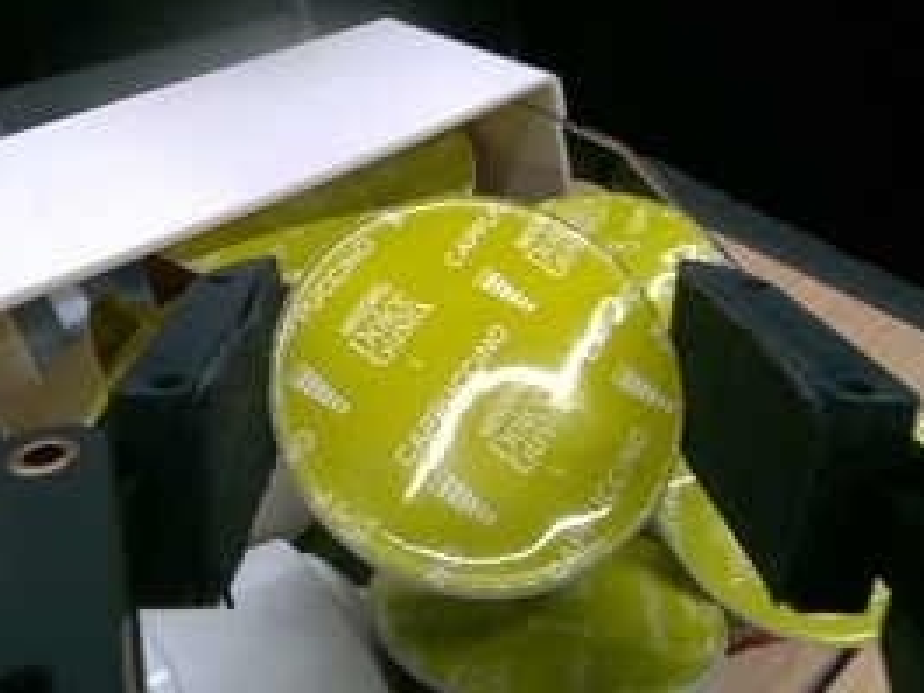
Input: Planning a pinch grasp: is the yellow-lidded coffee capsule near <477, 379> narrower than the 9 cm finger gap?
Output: Yes.
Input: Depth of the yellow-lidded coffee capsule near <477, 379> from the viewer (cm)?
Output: 8.2 cm.
